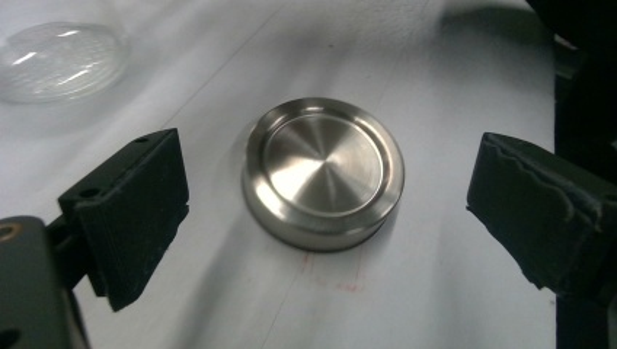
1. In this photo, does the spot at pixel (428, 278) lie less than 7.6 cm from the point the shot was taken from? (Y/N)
N
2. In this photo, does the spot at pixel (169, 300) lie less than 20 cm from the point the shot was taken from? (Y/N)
Y
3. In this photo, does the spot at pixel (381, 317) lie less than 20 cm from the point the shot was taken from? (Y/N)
Y
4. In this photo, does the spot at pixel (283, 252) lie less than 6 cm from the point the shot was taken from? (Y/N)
N
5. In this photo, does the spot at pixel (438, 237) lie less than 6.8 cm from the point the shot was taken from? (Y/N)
N
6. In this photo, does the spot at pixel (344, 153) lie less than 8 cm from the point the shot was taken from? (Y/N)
N
